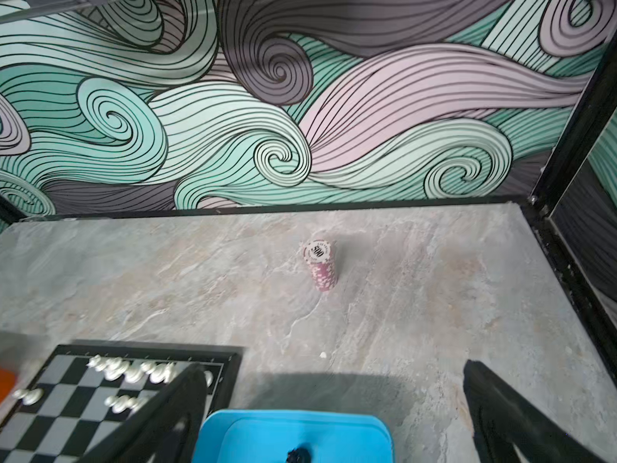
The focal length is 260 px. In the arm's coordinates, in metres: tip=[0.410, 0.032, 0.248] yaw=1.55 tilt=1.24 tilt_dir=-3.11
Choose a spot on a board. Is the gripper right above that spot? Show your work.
Board: at (49, 431)
Where the gripper would land: (360, 453)
Error right in the image ~ -0.362 m
Error up in the image ~ 0.023 m
Image right, in the arm's axes = (cos(yaw), sin(yaw)) = (cos(1.55), sin(1.55)) = (0.021, 1.000)
Image up, in the arm's axes = (-sin(yaw), cos(yaw)) = (-1.000, 0.021)
Move = error right * image right + error up * image up = -0.362 * (0.021, 1.000) + 0.023 * (-1.000, 0.021) = (-0.031, -0.362) m
Goal = tip + move = (0.410, 0.032) + (-0.031, -0.362) = (0.379, -0.330) m
Length of the move = sqrt((-0.031)**2 + (-0.362)**2) = 0.363 m
Lined up (within 0.02 m)? 0.363 >= 0.02, so no
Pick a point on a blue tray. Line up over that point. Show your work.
Blue tray: at (242, 436)
Where the gripper would land: (360, 453)
Error right in the image ~ -0.127 m
Error up in the image ~ 0.014 m
Image right, in the arm's axes = (cos(yaw), sin(yaw)) = (cos(1.55), sin(1.55)) = (0.021, 1.000)
Image up, in the arm's axes = (-sin(yaw), cos(yaw)) = (-1.000, 0.021)
Move = error right * image right + error up * image up = -0.127 * (0.021, 1.000) + 0.014 * (-1.000, 0.021) = (-0.017, -0.127) m
Goal = tip + move = (0.410, 0.032) + (-0.017, -0.127) = (0.393, -0.095) m
Length of the move = sqrt((-0.017)**2 + (-0.127)**2) = 0.128 m
Already lined up (within 0.02 m)? 0.128 >= 0.02, so no
